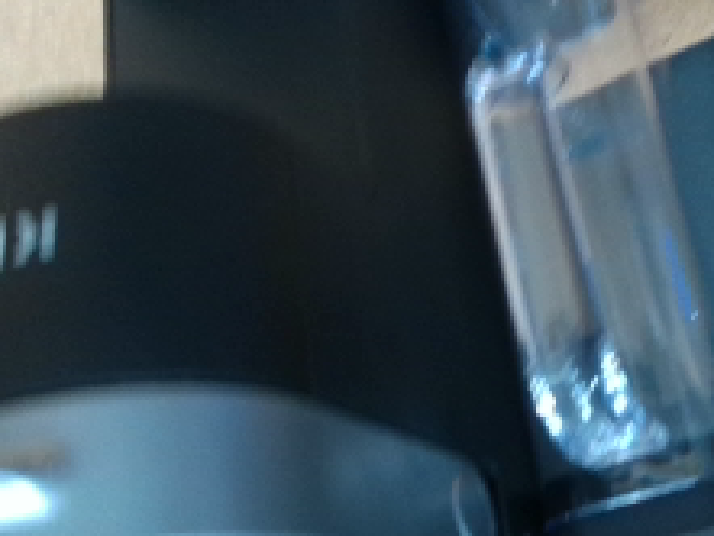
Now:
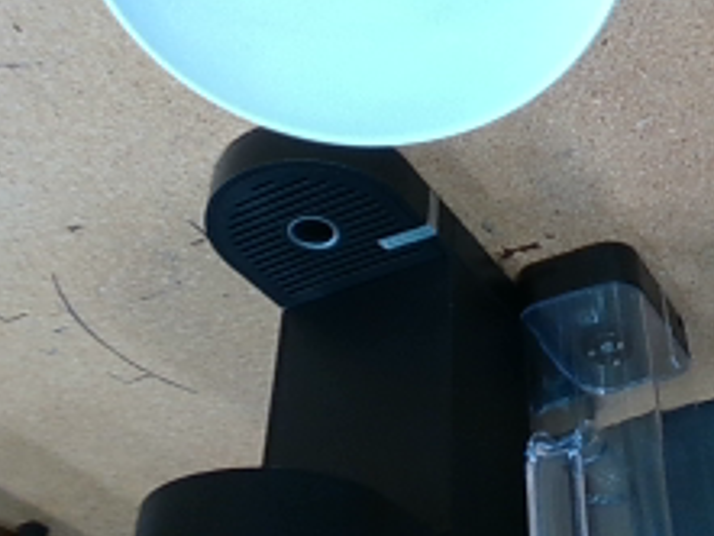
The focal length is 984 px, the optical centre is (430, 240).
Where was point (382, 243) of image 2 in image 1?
out of view
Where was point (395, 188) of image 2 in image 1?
out of view
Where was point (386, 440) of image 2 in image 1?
[272, 97]
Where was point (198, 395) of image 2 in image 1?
hidden
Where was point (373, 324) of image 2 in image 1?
out of view
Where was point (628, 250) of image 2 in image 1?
out of view
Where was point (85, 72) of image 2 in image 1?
out of view
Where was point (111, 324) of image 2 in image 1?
out of view
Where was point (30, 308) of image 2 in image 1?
out of view
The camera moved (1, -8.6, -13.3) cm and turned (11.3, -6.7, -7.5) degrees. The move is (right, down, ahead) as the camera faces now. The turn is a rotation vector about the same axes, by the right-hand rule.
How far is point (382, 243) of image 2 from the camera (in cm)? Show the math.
In image 1: out of view, so can't triangulate
Depth by eye ≈ 54.6 cm
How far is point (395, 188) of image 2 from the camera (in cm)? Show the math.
In image 1: out of view, so can't triangulate
Depth by eye ≈ 51.4 cm
